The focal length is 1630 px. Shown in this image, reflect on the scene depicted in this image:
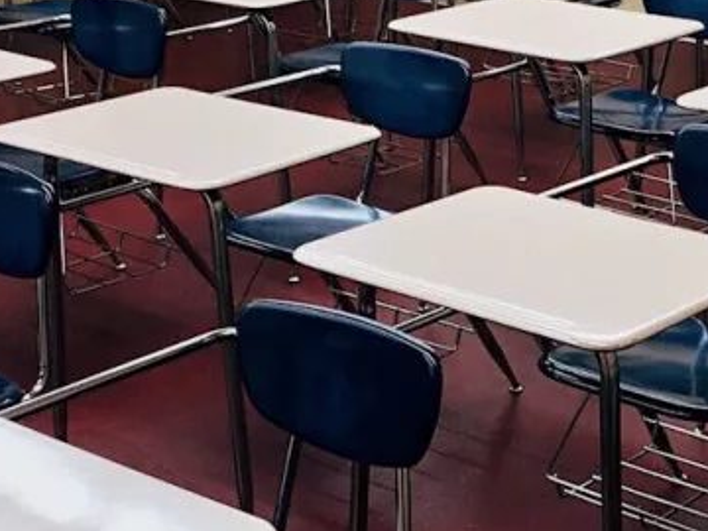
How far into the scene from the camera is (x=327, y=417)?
8.20 ft

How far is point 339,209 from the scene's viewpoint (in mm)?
4161

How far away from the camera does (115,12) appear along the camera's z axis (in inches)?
198

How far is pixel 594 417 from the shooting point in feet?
13.2

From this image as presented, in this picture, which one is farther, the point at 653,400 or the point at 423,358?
the point at 653,400

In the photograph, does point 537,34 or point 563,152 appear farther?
point 563,152

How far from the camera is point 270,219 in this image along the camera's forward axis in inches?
161

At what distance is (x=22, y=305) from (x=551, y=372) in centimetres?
231

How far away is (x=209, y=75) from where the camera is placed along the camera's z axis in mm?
7442

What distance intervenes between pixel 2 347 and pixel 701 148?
2.17m

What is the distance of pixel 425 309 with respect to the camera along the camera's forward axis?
4633 mm

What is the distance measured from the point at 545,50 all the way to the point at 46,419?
5.16 ft

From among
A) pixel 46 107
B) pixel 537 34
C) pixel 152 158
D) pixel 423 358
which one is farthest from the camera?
pixel 46 107

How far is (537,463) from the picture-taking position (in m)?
3.79

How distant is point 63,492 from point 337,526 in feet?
4.90

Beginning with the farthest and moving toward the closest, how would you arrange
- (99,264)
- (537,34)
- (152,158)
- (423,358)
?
(99,264) → (537,34) → (152,158) → (423,358)

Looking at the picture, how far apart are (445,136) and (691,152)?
100cm

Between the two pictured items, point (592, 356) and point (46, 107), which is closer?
point (592, 356)

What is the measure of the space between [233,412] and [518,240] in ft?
2.51

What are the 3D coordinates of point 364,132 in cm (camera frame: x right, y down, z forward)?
(3, -30, 371)

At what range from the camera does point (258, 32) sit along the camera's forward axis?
5.85 metres

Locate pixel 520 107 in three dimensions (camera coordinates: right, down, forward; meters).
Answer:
(0.59, -0.56, 5.77)

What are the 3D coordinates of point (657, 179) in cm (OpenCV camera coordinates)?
(99, -28, 522)
